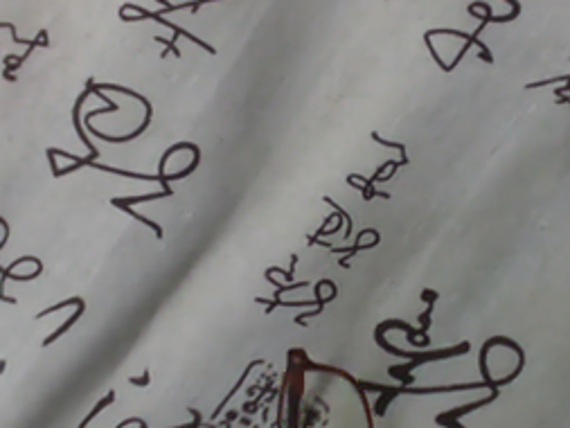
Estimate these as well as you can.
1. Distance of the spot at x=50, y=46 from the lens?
28.2 centimeters.
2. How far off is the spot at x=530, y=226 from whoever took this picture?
27.5 centimeters.
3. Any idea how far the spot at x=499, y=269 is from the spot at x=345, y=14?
8.1 centimeters.
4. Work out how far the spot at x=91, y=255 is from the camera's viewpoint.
28.4 centimeters.
